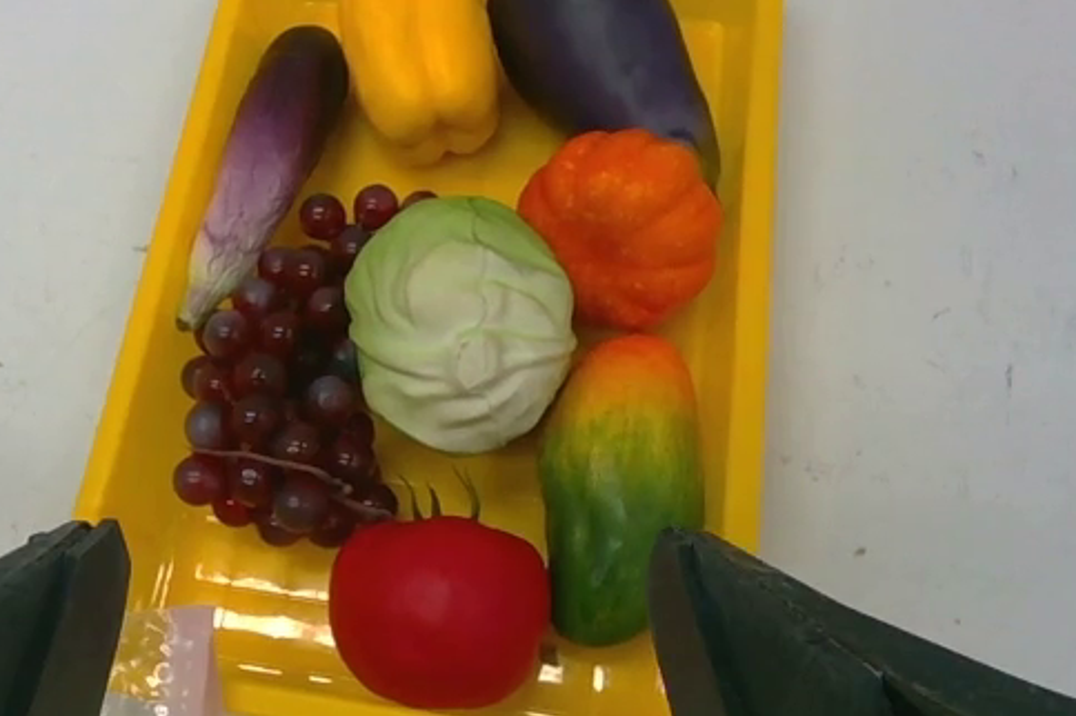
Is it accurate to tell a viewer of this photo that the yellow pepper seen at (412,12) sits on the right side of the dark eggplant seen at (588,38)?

no

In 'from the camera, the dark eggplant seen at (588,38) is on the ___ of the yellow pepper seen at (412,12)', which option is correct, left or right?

right

